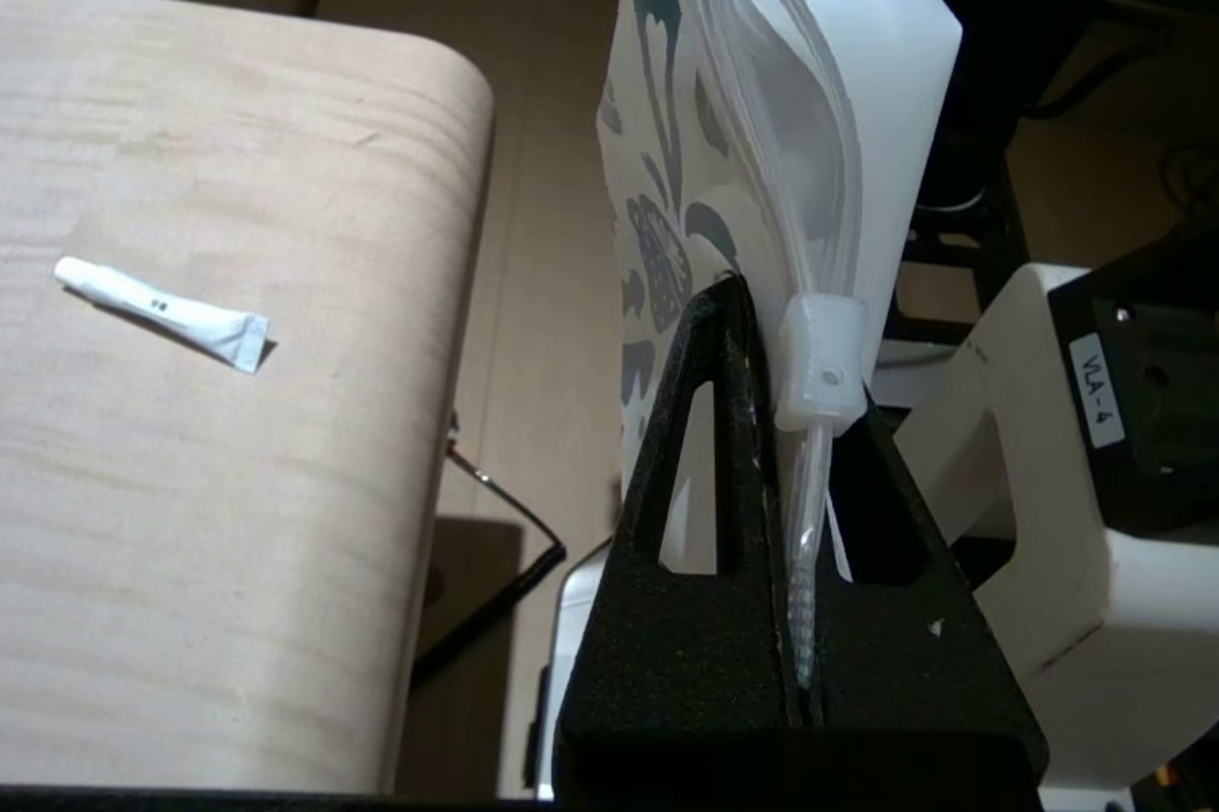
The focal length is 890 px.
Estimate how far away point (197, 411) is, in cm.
28.2
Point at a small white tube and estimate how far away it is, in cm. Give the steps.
Location: (161, 312)
Edge pixels: (57, 278), (269, 349)
Size in the image = √((269 - 57)² + (349 - 278)²) = 224 px
True size ≈ 7.3 cm
Distance from the camera = focal length × true size / size in the image = 890 × 7.3 / 224 = 29.0 cm
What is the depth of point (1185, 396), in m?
0.276
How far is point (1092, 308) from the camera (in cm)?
29.9
